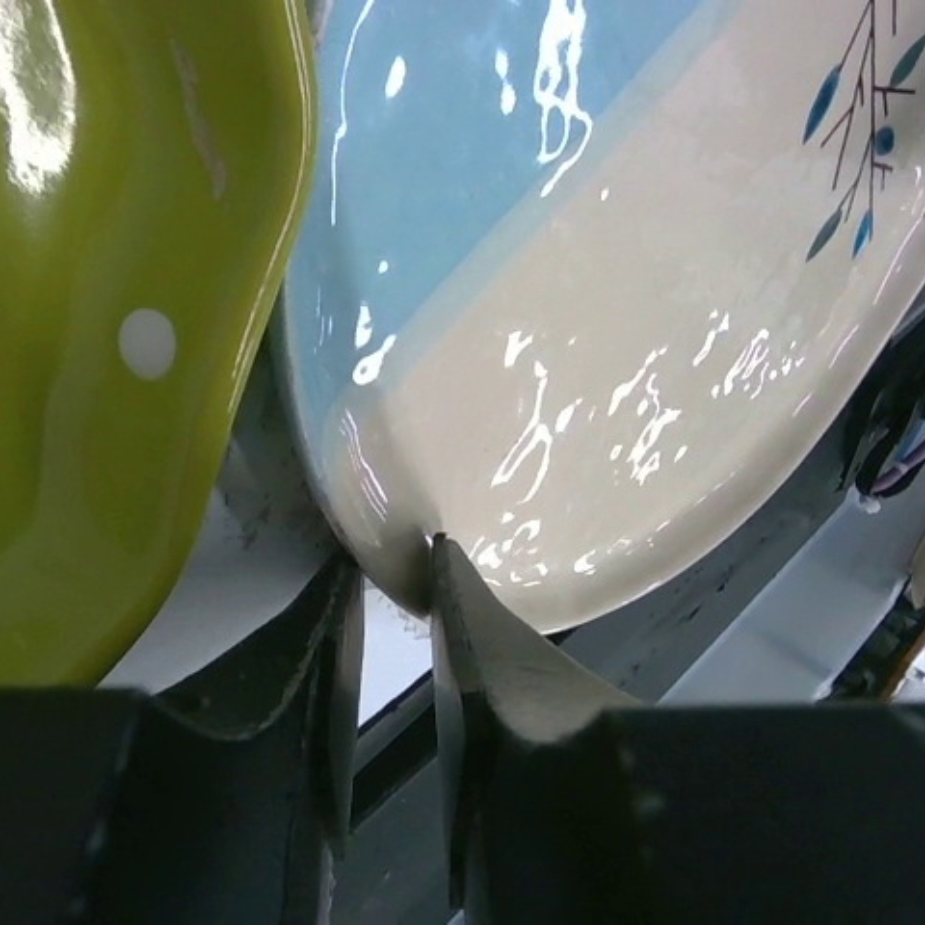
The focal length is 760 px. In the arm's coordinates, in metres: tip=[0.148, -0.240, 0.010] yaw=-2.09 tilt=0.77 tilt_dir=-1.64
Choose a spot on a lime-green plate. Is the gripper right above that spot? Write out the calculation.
Lime-green plate: at (37, 197)
Where the gripper would land: (393, 559)
Offset right in the image ≈ -0.052 m
Offset up in the image ≈ 0.080 m
Image right, in the arm's axes = (cos(yaw), sin(yaw)) = (cos(-2.09), sin(-2.09)) = (-0.496, -0.868)
Image up, in the arm's axes = (-sin(yaw), cos(yaw)) = (0.868, -0.496)
Move = offset right × image right + offset up × image up = -0.052 × (-0.496, -0.868) + 0.080 × (0.868, -0.496) = (0.095, 0.005) m
Goal = tip + move = (0.148, -0.240) + (0.095, 0.005) = (0.243, -0.235) m
Length of the move = √(0.095² + 0.005²) = 0.095 m
Lined up (within 0.02 m)? 0.095 ≥ 0.02, so no
